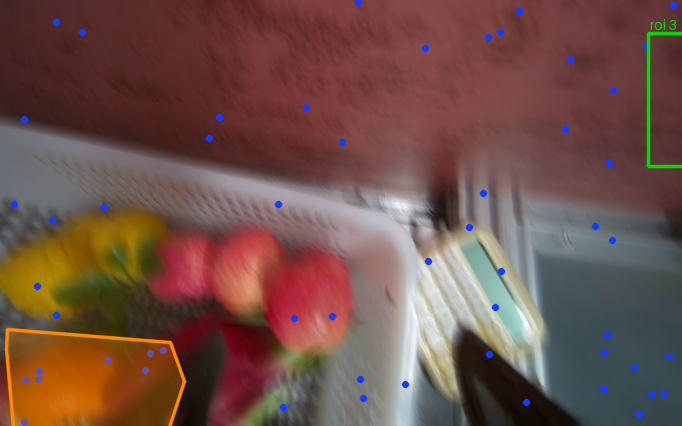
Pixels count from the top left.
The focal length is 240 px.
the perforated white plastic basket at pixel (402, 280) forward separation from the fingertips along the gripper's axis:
62 millimeters
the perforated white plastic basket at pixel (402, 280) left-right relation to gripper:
right
